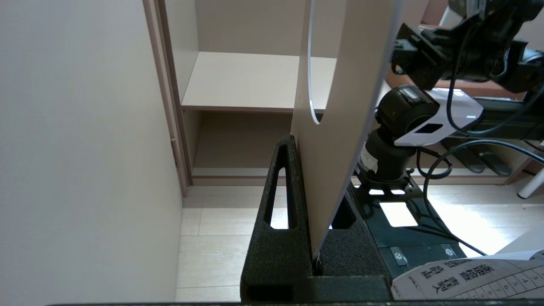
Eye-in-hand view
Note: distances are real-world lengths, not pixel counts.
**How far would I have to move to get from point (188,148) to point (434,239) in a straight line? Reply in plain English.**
approx 87.9 centimeters

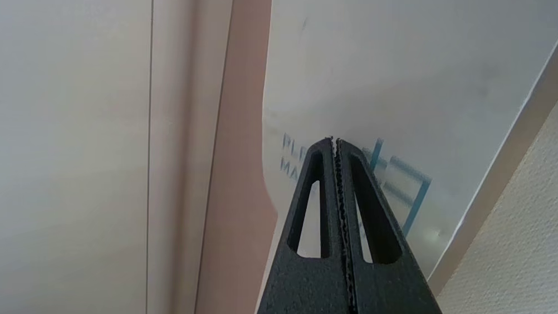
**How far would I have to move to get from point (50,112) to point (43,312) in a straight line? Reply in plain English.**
approx 32.5 centimeters

